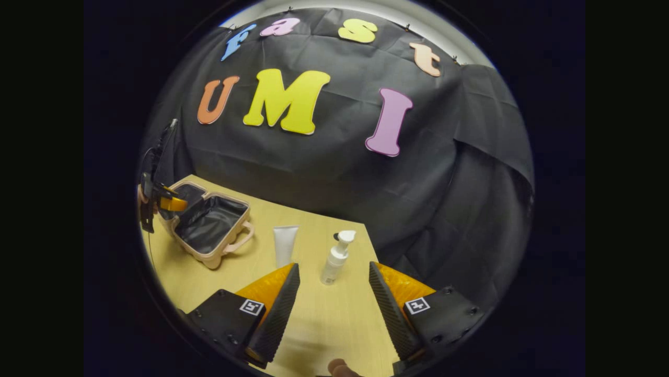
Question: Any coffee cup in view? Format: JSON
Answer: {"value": false}

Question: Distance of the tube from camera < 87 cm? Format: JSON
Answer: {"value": true}

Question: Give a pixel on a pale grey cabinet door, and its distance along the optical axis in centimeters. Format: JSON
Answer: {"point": null, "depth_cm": null}

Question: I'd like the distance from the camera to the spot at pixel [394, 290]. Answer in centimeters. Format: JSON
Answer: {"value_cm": 9.5}

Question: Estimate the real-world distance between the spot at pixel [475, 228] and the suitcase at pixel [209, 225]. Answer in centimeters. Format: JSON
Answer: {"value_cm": 118.4}

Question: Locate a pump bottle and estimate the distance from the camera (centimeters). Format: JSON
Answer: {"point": [336, 256], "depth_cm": 39.5}

